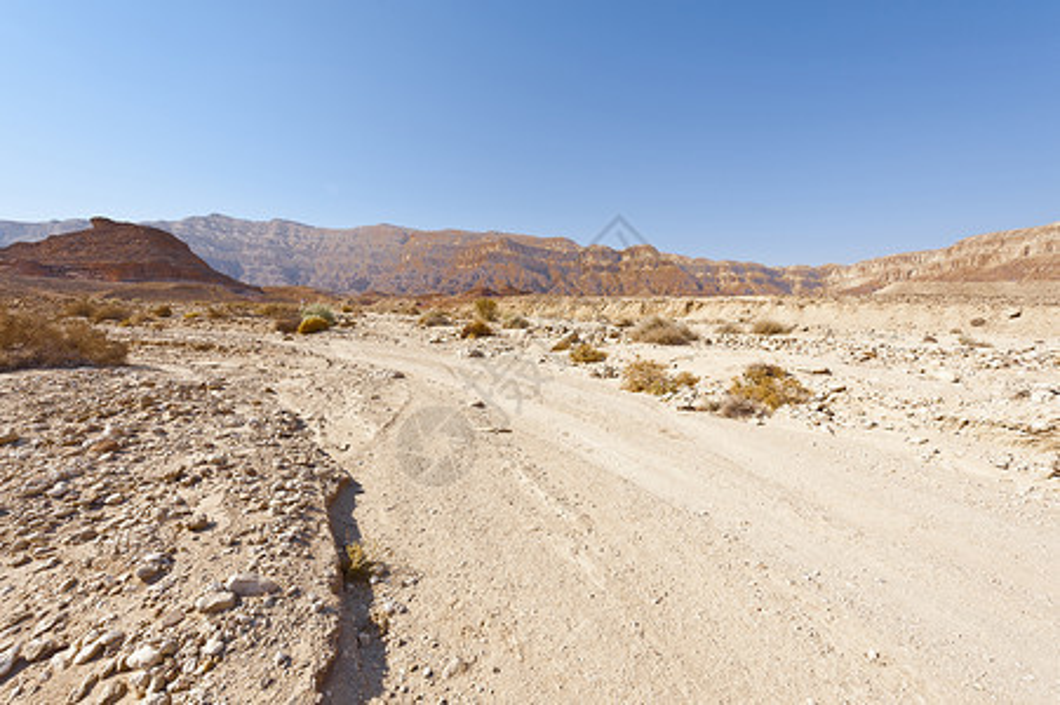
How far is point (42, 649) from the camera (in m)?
2.106
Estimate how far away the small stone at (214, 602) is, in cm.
253.3
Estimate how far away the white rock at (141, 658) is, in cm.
208.4
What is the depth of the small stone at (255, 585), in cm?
276.6
